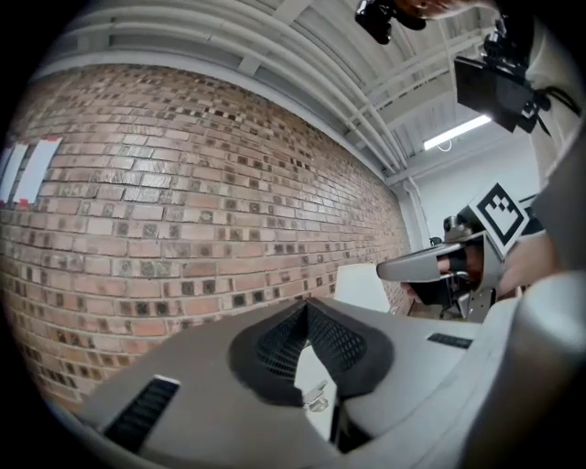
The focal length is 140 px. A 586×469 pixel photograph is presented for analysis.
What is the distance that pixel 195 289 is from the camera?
350 millimetres

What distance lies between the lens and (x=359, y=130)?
135.9cm

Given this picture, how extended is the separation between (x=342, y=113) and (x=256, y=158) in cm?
117.1

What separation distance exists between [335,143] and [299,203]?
97.7 cm

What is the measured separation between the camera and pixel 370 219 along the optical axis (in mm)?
1274

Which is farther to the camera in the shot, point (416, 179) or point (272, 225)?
point (416, 179)

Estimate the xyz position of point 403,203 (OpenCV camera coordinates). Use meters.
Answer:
(2.223, -0.597, 2.582)

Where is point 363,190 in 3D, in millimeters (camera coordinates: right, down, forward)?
(661, -424, 1353)

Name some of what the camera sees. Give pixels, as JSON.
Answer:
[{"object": "clip", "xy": [317, 398]}]

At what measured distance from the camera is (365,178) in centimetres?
152.1

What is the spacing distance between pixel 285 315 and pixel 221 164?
614 millimetres

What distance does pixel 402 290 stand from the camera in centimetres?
152.7

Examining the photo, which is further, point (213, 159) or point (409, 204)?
point (409, 204)

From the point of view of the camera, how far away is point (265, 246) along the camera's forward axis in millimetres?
542

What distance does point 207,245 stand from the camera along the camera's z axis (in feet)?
1.334

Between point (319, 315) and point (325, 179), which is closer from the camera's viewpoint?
point (319, 315)

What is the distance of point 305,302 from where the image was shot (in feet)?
0.339

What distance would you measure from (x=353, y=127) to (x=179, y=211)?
1.633m
